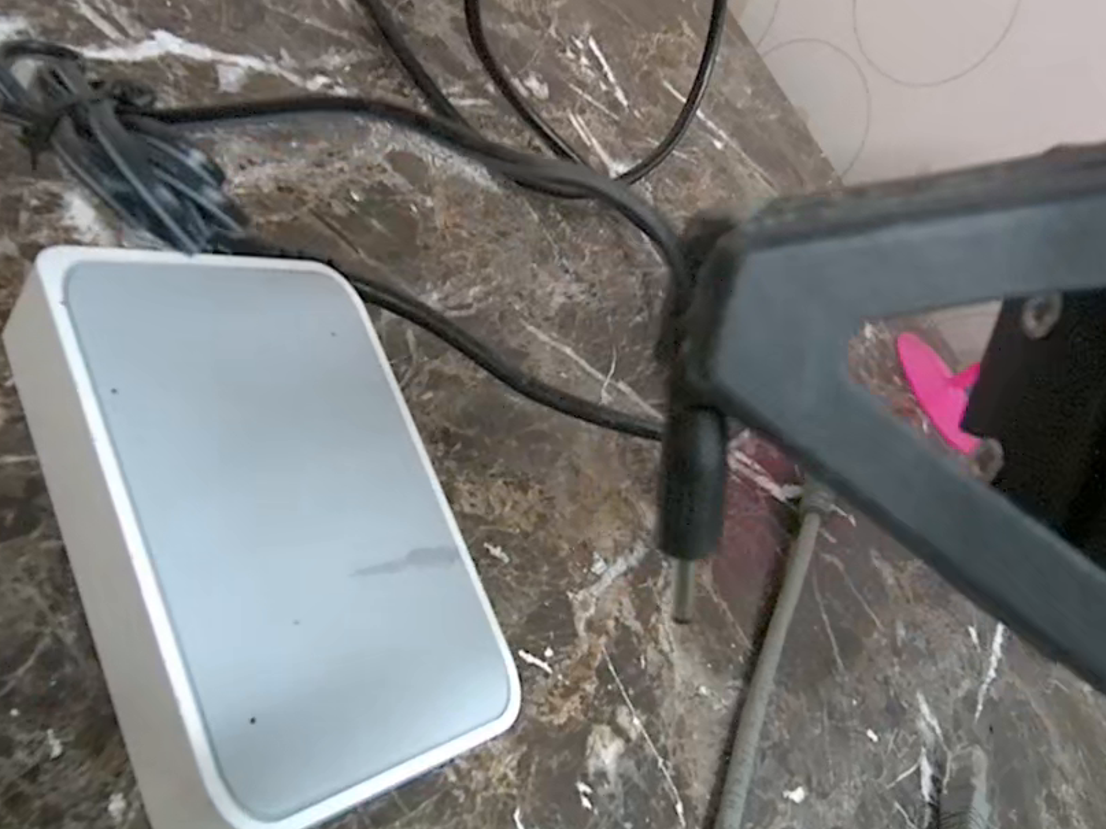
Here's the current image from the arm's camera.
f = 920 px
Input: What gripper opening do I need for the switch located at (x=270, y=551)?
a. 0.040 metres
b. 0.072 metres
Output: b
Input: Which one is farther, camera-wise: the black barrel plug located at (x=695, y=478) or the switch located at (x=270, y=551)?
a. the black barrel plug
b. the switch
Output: b
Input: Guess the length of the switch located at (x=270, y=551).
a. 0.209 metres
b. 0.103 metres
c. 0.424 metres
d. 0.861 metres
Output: b
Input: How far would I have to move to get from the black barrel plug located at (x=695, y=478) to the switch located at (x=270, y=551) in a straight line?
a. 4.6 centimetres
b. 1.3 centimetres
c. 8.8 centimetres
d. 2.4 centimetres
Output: c
